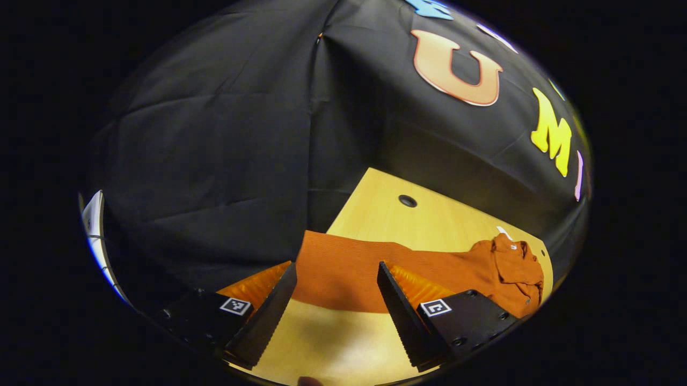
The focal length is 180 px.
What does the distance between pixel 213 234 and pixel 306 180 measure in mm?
359

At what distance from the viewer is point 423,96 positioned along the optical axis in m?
0.340

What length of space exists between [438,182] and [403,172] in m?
0.119

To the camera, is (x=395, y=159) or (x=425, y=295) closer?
(x=425, y=295)

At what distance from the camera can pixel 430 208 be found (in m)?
0.398

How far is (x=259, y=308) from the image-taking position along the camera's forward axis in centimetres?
6.8

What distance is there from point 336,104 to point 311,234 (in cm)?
40.8

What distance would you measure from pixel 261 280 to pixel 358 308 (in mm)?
119

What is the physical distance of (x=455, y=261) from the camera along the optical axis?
230 millimetres

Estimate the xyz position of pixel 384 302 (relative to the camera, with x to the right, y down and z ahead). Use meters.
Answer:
(0.049, 0.139, 0.158)

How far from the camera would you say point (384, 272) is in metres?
0.122

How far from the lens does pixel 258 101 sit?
322 millimetres

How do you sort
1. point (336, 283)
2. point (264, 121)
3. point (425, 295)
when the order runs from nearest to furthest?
1. point (425, 295)
2. point (336, 283)
3. point (264, 121)

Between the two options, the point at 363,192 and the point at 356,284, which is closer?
the point at 356,284

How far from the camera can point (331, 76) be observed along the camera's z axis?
1.213ft

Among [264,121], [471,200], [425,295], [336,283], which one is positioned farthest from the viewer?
[471,200]

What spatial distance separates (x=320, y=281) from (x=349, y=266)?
46 mm

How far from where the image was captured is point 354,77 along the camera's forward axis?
36.2 centimetres

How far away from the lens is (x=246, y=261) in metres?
0.539

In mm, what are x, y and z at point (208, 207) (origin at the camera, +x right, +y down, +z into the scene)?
(-375, 34, 377)

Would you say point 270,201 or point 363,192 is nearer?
point 363,192

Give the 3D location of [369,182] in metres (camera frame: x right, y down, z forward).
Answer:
(0.075, -0.045, 0.454)

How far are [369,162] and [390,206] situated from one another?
0.222 m
